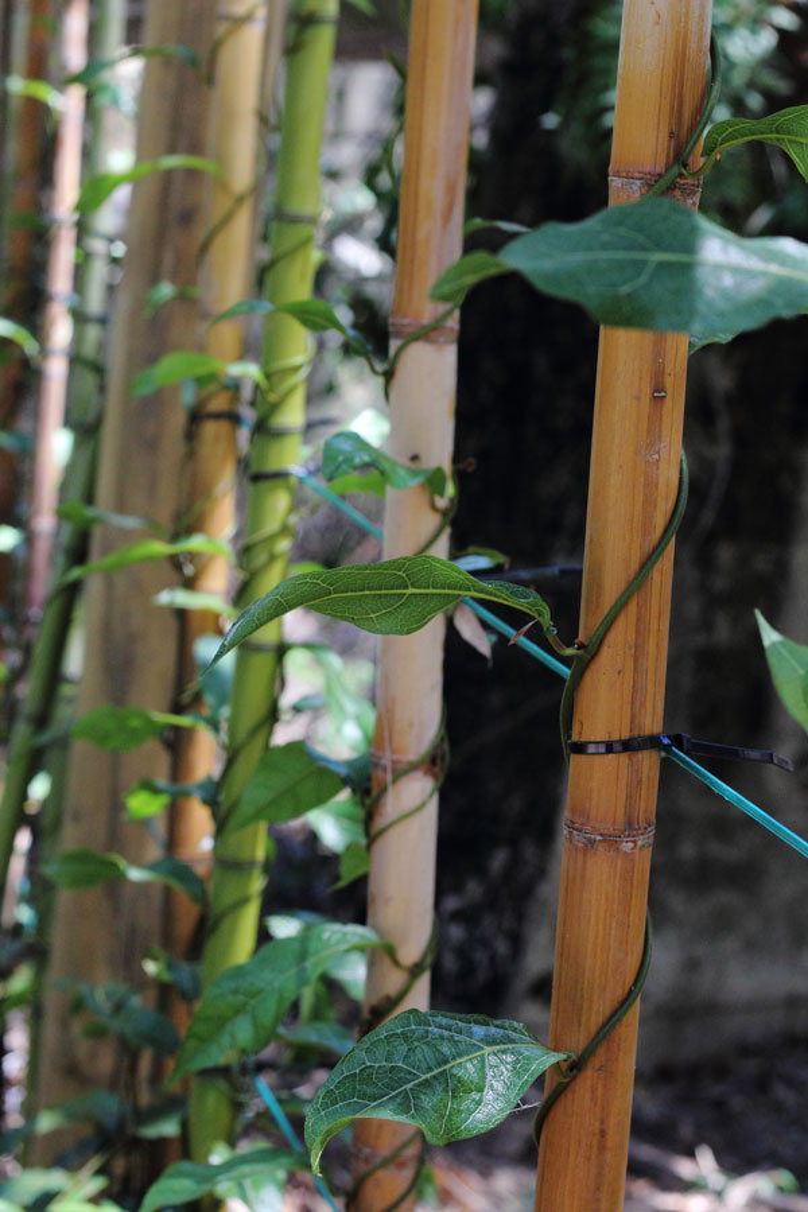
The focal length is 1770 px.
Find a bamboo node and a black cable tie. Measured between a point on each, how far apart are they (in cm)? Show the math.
Bamboo node: pixel (647, 183), depth: about 49.8 cm
Black cable tie: pixel (683, 746), depth: about 50.9 cm
Offset in the image plane: about 15.9 cm
Depth offset = 50.9 - 49.8 = 1.1 cm
Distance = sqrt(offset in the image plane^2 + depth offset^2) = sqrt(15.9^2 + 1.1^2) = 15.9 cm
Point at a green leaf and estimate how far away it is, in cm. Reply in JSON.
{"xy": [381, 598], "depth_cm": 49.6}
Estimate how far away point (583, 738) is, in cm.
52.0
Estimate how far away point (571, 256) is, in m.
0.385
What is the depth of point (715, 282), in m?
0.386
